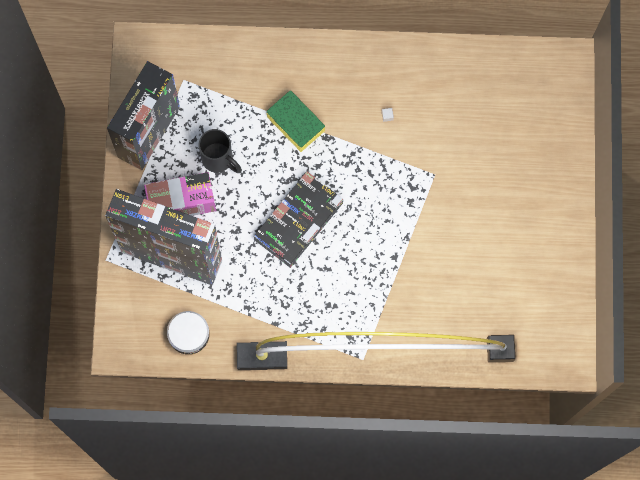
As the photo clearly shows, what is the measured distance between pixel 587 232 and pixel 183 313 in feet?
2.792

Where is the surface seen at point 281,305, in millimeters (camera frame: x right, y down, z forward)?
(-79, 134, 3446)

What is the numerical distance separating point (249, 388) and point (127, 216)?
1.005 meters

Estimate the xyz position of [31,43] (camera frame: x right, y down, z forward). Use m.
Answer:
(-0.633, -0.431, 3.699)

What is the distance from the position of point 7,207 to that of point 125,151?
0.918 feet

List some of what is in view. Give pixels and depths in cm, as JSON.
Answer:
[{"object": "can", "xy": [188, 332], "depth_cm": 339.8}]

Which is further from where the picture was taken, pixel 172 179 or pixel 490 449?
pixel 172 179

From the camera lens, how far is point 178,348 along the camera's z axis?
3.391 metres

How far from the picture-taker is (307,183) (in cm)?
346.8

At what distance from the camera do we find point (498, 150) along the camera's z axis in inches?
139.06

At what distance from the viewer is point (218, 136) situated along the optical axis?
136.71 inches

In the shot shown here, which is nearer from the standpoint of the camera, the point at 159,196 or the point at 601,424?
the point at 159,196

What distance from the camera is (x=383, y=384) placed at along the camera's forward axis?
341.4cm

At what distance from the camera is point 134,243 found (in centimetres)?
332.3

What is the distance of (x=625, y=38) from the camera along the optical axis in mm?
4289

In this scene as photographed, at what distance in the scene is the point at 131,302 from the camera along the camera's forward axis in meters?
3.446

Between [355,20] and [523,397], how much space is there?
1.045 m
